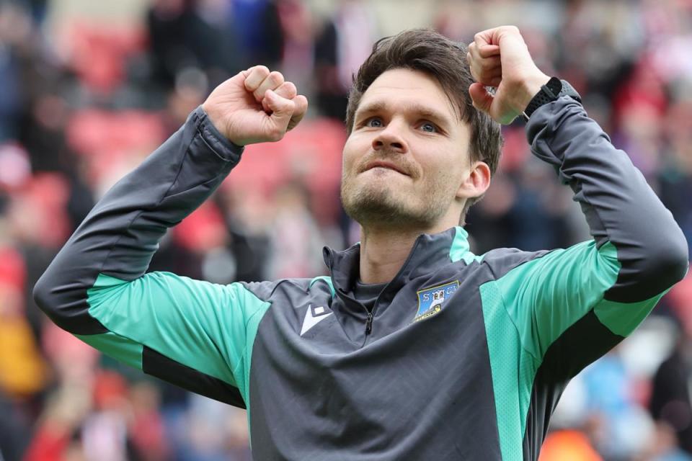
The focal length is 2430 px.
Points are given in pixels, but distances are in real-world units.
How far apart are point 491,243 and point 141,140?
128 inches

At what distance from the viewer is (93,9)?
27.6m

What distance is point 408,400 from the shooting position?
6.41 m

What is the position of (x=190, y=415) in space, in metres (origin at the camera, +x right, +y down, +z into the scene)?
(-1.12, 1.34, 17.56)

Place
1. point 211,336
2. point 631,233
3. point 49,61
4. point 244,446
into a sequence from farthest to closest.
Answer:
point 49,61 → point 244,446 → point 211,336 → point 631,233

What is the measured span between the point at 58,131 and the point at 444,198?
13.5 m

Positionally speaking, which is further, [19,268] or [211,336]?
[19,268]

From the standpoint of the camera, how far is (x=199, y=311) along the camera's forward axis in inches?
288

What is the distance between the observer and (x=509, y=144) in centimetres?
2459

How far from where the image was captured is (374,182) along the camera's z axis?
705 centimetres

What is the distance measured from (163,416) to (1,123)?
4.19 m

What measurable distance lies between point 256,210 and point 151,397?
3.58 metres

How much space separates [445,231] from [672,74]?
20.5 m

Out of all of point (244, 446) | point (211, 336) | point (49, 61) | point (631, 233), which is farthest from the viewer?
point (49, 61)

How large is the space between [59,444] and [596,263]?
10577 mm

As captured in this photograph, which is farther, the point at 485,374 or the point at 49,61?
the point at 49,61

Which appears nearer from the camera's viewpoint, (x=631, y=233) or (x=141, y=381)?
(x=631, y=233)

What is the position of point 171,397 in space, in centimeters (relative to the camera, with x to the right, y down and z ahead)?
(-128, 122, 1780)

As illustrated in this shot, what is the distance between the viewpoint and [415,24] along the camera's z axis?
30312mm

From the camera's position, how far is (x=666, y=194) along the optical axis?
23656mm

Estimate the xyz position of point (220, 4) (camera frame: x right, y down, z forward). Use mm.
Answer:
(-1286, -2324, 24953)

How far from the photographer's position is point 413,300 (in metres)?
6.86

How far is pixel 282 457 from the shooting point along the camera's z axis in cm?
659
